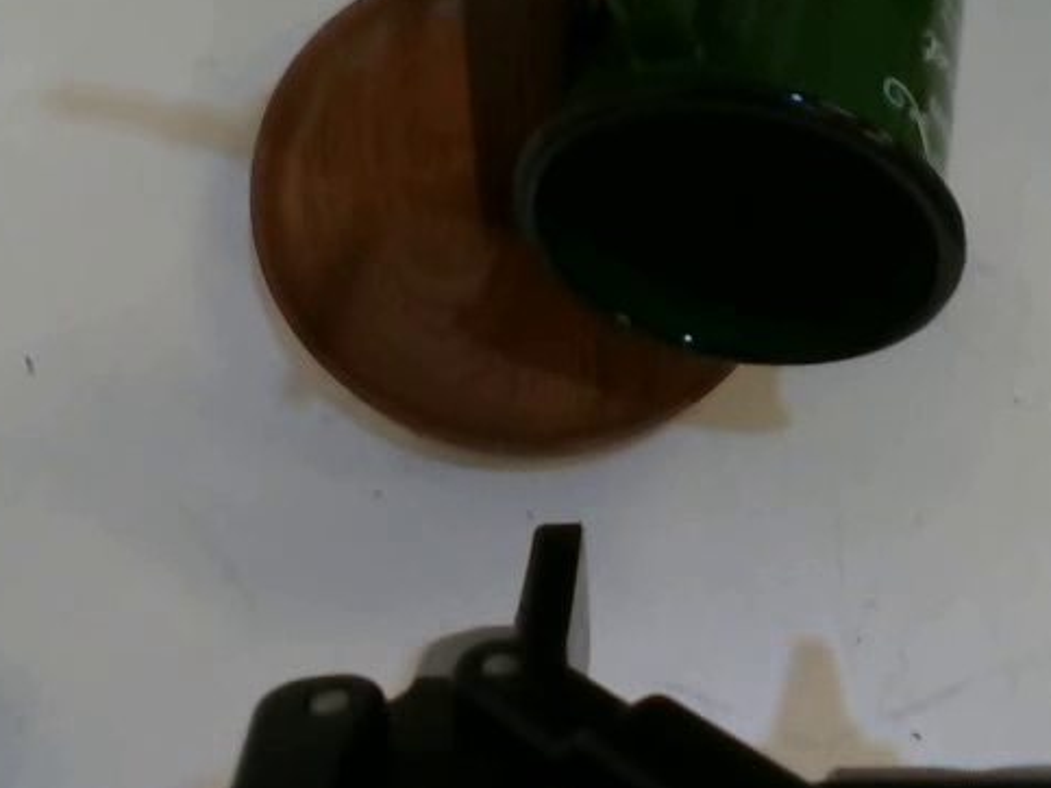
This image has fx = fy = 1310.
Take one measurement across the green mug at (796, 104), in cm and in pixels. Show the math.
Actual size ≈ 7.3 cm
Endpoints: (583, 51), (948, 142)
Apparent size = √((948 − 583)² + (142 − 51)²) = 376 px
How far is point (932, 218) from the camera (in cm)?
24.6
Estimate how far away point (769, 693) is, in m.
0.330
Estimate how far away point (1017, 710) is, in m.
0.332
